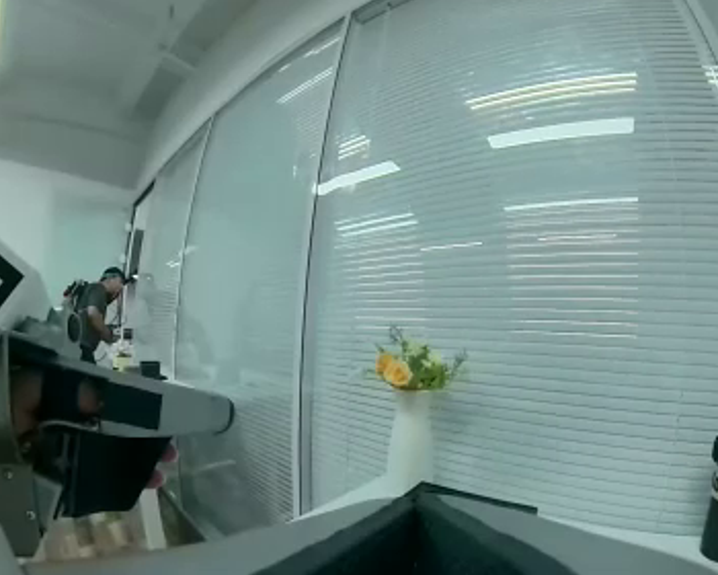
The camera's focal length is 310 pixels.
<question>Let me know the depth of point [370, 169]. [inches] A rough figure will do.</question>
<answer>Measured from the camera, point [370, 169] is 34 in away.</answer>
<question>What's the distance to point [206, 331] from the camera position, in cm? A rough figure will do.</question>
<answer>Seen from the camera, point [206, 331] lies at a depth of 136 cm.</answer>
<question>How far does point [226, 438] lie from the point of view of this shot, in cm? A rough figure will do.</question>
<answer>Point [226, 438] has a depth from the camera of 117 cm.</answer>
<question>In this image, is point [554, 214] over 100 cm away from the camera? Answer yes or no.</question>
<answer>No</answer>
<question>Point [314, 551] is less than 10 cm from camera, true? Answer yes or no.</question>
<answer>Yes</answer>
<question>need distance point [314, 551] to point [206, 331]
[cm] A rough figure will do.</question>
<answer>Going straight from point [314, 551] to point [206, 331] covers 147 cm.</answer>
